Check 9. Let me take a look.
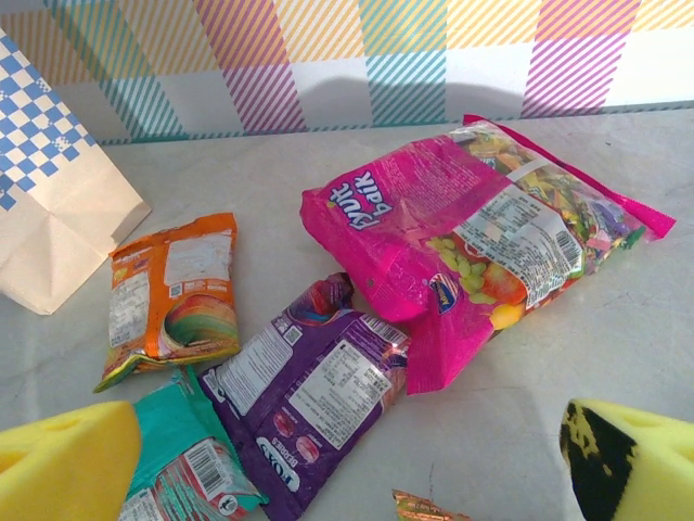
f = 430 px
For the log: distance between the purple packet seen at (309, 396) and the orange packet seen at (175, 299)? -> 14.9 centimetres.
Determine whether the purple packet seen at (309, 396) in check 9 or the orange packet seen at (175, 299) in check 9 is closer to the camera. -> The purple packet.
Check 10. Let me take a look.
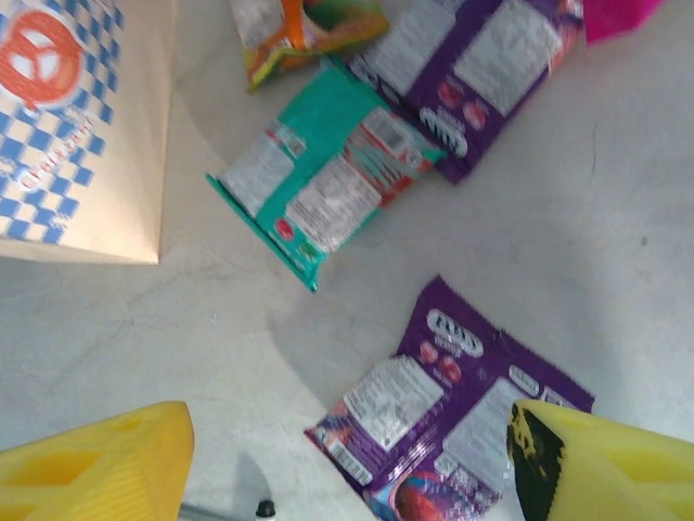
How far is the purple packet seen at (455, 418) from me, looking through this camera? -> 28.1 centimetres.
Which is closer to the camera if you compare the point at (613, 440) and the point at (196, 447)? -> The point at (613, 440).
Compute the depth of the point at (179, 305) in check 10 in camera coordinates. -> 38.8 centimetres.
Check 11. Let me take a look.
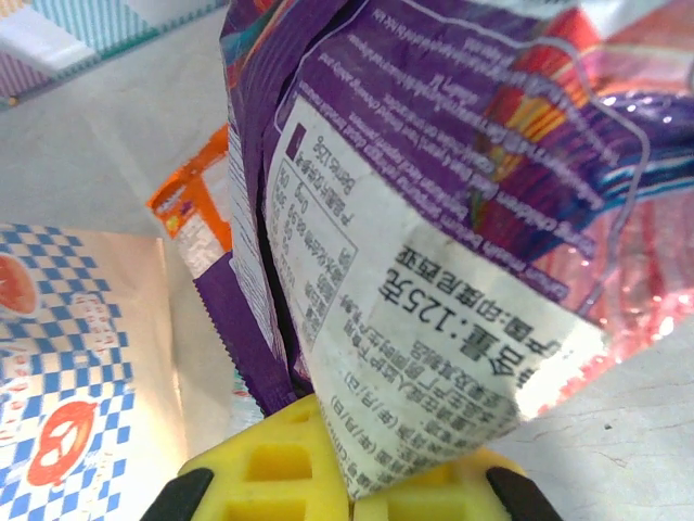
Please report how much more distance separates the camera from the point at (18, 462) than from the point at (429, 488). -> 17.3 centimetres.
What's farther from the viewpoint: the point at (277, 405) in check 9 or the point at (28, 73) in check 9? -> The point at (28, 73) in check 9.
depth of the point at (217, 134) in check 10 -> 39.1 centimetres.
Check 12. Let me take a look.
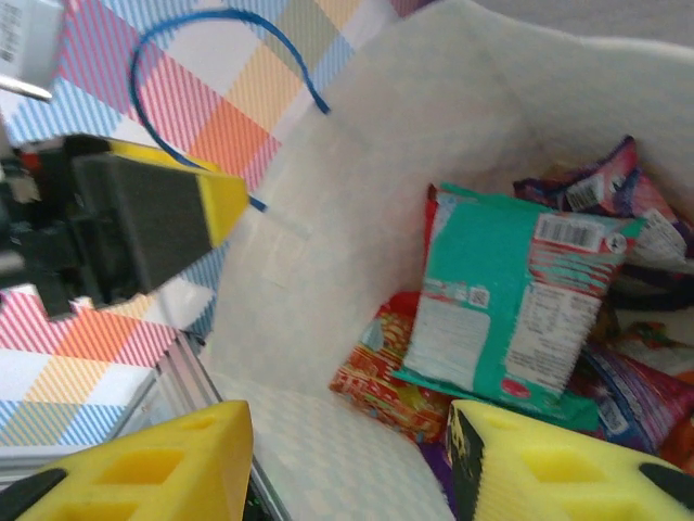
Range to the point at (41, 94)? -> 17.0 centimetres.
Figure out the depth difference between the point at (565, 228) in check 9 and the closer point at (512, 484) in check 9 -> 4.5 centimetres.
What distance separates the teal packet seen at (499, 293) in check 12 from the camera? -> 27.9 centimetres.
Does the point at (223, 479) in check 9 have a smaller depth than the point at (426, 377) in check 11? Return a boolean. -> False
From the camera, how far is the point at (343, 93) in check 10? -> 32.2 centimetres.
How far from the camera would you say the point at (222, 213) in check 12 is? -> 20.0 centimetres.
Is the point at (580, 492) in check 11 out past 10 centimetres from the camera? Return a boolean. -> True
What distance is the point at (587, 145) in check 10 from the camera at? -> 30.1 centimetres.
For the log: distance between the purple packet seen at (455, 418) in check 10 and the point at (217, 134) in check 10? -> 31.1 centimetres.
